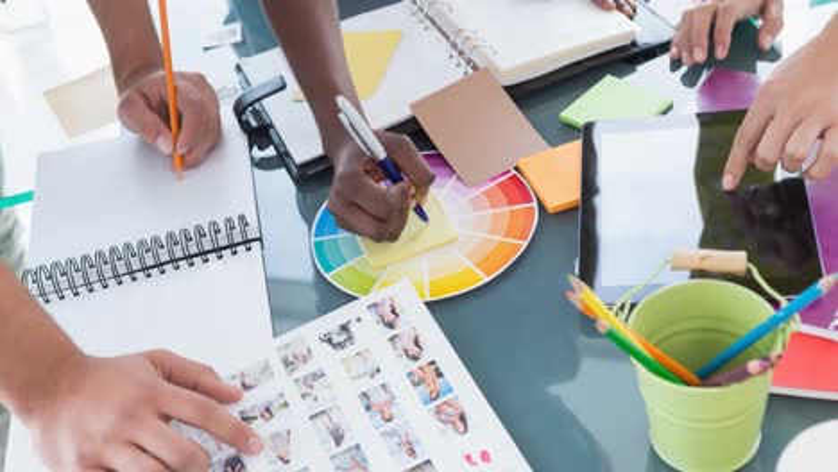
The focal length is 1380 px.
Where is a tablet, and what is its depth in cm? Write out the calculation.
Position in the image: (684, 206)
Opposite edges: (582, 185), (815, 236)
Size in the image = sqrt((815 - 582)^2 + (236 - 185)^2) = 239 px
Real size ≈ 18.4 cm
Depth = focal length * real size / size in the image = 1380 * 18.4 / 239 = 106.2 cm
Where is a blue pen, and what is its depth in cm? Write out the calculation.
Position in the image: (371, 145)
Opposite edges: (337, 97), (427, 222)
Size in the image = sqrt((427 - 337)^2 + (222 - 97)^2) = 154 px
Real size ≈ 12.6 cm
Depth = focal length * real size / size in the image = 1380 * 12.6 / 154 = 112.9 cm
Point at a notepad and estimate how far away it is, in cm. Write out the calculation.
Position in the image: (477, 127)
Opposite edges: (425, 97), (530, 154)
Size in the image = sqrt((530 - 425)^2 + (154 - 97)^2) = 119 px
Real size ≈ 10.4 cm
Depth = focal length * real size / size in the image = 1380 * 10.4 / 119 = 120.6 cm
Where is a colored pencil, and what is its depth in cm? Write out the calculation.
Position in the image: (645, 345)
Opposite edges: (566, 294), (701, 383)
Size in the image = sqrt((701 - 566)^2 + (383 - 294)^2) = 162 px
Real size ≈ 10.3 cm
Depth = focal length * real size / size in the image = 1380 * 10.3 / 162 = 87.7 cm
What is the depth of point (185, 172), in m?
1.227
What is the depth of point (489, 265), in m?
1.085
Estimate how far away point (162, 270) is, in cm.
113.4
